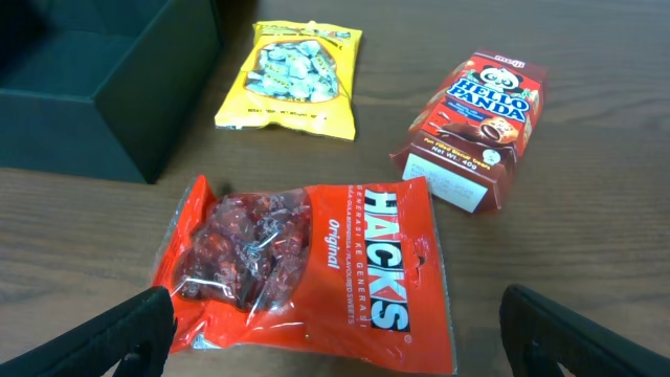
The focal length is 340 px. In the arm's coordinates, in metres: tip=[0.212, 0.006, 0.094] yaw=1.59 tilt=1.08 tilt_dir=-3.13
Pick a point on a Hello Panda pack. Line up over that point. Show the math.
Hello Panda pack: at (473, 126)
Going straight down, the gripper lands at: (327, 373)
Offset right in the picture: about 0.098 m
Offset up in the picture: about 0.146 m
Picture right, in the arm's axes = (cos(yaw), sin(yaw)) = (cos(1.59), sin(1.59)) = (-0.019, 1.000)
Picture up, in the arm's axes = (-sin(yaw), cos(yaw)) = (-1.000, -0.019)
Move = offset right * picture right + offset up * picture up = 0.098 * (-0.019, 1.000) + 0.146 * (-1.000, -0.019) = (-0.148, 0.095) m
Goal = tip + move = (0.212, 0.006) + (-0.148, 0.095) = (0.064, 0.101) m
Length of the move = sqrt((-0.148)^2 + 0.095^2) = 0.176 m
Lined up before the move (within 0.02 m)? 0.176 >= 0.02, so no
